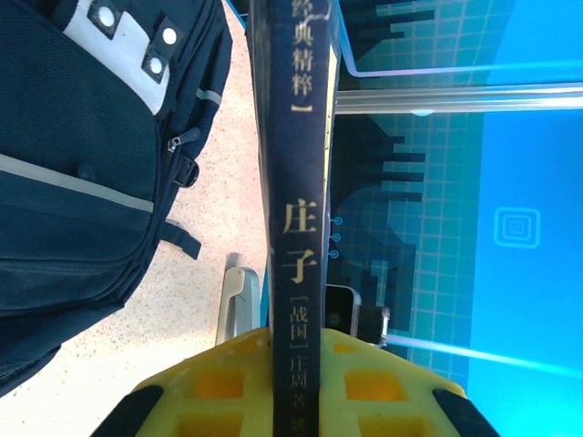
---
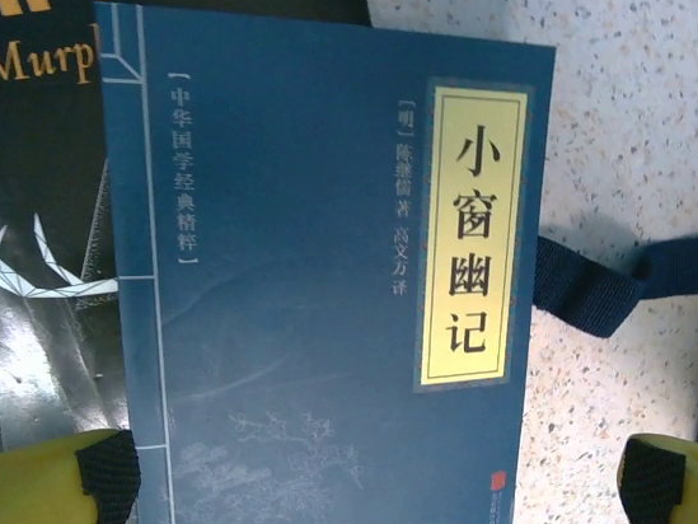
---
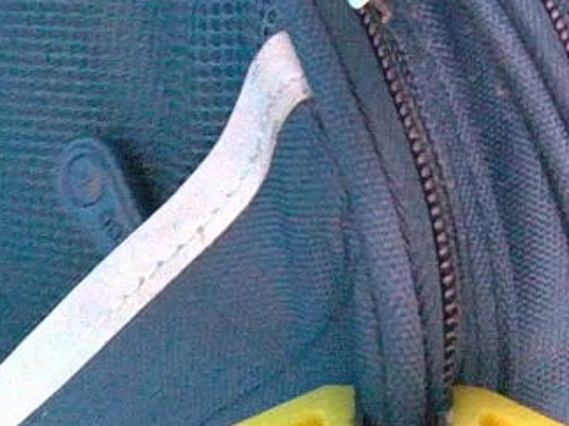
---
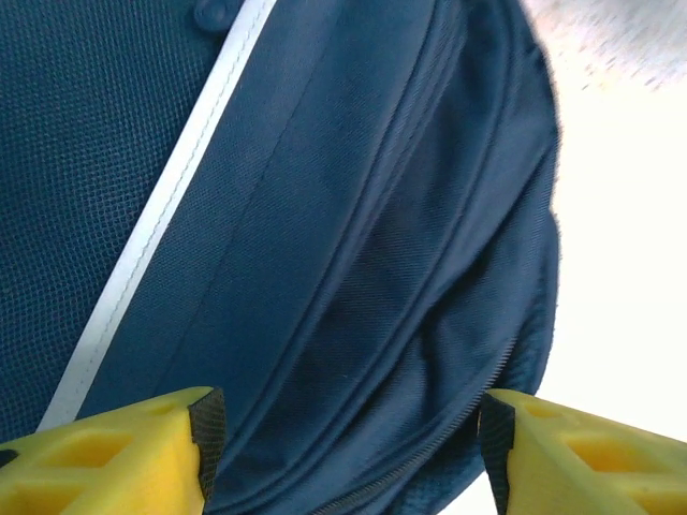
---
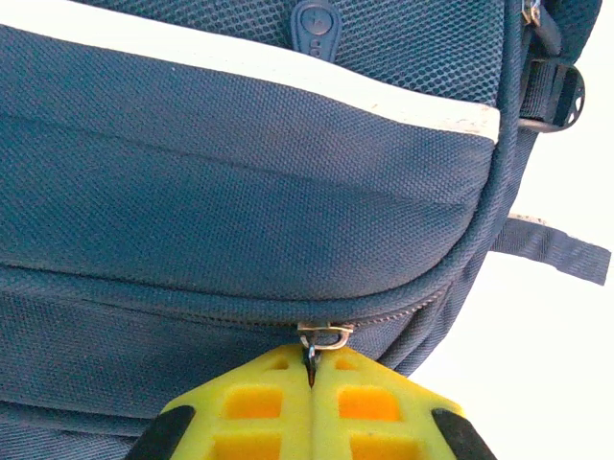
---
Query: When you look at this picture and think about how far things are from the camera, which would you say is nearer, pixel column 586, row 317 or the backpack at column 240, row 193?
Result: backpack at column 240, row 193
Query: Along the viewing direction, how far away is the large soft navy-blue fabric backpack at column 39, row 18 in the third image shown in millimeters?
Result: 117
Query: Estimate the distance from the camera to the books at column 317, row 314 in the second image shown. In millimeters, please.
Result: 144
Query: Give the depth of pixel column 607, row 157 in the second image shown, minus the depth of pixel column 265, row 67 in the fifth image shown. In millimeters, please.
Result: 105
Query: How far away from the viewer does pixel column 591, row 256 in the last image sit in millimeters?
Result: 246
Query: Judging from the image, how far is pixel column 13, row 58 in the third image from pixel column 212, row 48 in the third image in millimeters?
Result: 40
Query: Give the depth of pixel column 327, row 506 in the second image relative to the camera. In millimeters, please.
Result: 156
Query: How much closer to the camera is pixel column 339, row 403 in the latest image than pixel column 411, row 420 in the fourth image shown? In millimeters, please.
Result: 85
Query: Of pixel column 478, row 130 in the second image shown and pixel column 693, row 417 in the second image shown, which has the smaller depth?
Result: pixel column 478, row 130 in the second image shown
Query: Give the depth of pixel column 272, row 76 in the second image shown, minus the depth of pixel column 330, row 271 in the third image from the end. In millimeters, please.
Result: 34
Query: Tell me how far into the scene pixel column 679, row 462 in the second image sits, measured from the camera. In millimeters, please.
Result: 73
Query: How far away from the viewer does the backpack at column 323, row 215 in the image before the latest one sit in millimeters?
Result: 133
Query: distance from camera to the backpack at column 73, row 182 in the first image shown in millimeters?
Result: 243
